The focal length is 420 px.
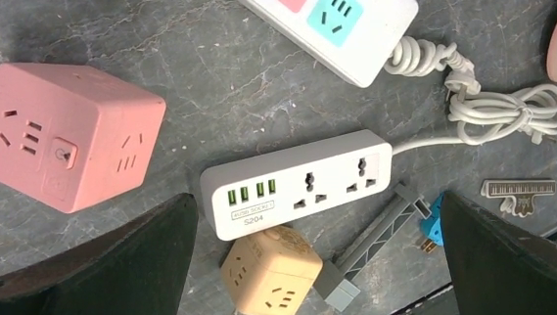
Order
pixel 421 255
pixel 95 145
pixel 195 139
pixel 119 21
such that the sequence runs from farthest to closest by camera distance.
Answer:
pixel 421 255, pixel 195 139, pixel 119 21, pixel 95 145

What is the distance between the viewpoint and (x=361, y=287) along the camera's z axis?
1.515 feet

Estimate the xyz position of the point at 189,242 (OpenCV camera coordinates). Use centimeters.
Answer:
(-2.9, 2.8, 14.5)

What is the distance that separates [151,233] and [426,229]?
1.312 ft

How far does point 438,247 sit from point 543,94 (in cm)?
21.6

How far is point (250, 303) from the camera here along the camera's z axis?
1.069ft

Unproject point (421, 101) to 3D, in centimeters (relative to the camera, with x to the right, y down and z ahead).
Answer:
(13.7, -5.4, 39.1)

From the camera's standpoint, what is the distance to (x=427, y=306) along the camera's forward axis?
20.99 inches

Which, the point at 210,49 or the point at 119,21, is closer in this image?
the point at 119,21

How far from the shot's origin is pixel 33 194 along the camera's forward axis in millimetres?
221

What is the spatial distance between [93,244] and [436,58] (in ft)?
1.03

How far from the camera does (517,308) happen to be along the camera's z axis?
8.6 cm

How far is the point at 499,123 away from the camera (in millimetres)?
404

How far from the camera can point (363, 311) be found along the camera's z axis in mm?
481

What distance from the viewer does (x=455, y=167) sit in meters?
0.45

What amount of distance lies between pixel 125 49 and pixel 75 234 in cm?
13.4

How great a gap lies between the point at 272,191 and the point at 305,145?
5.1cm

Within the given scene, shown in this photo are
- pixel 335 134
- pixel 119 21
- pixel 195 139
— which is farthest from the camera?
pixel 335 134

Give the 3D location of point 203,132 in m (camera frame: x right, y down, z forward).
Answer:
(-0.054, -0.018, 0.316)

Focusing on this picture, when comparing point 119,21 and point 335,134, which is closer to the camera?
point 119,21

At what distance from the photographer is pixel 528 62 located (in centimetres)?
43.3

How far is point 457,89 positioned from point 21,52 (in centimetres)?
34.3
